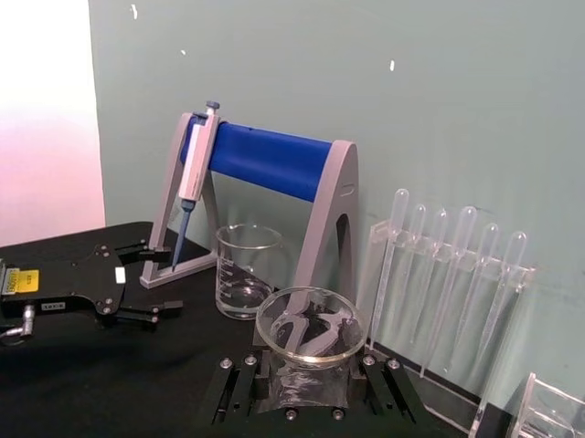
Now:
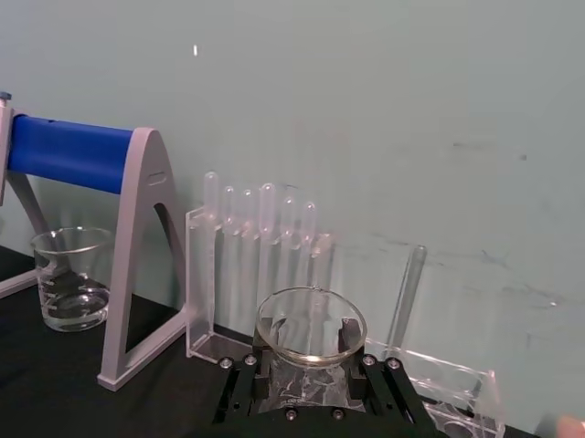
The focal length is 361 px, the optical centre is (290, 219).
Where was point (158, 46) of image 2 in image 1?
[353, 62]
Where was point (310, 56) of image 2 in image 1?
[534, 73]
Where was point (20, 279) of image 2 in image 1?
[195, 263]
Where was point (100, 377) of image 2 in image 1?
hidden
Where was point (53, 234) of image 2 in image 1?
[230, 228]
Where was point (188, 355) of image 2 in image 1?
hidden
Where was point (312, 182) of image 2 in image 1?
[511, 208]
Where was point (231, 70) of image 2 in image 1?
[432, 86]
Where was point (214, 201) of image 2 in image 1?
[400, 217]
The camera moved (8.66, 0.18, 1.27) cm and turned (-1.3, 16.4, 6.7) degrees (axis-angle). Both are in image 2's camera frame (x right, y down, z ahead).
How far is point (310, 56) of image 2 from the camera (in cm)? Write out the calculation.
Same point in image 1: (534, 73)
Lens distortion: small
Corrected for the turn = (534, 73) rotated by (1.3, -16.4, -6.7) degrees = (391, 64)
Disparity in x = 391 - 310 = 81 px
Pixels from centre = 391 - 290 = 101 px
Depth = (focal length * move right - pixels from centre * move ahead) / disparity = (361 * 8.66 - 101 * 1.27) / 81 = (3126.26 - 128.27) / 81 = 2997.99 / 81 = 37.0 cm
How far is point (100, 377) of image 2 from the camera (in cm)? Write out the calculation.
Same point in image 1: hidden, so can't triangulate
Depth: about 38.4 cm
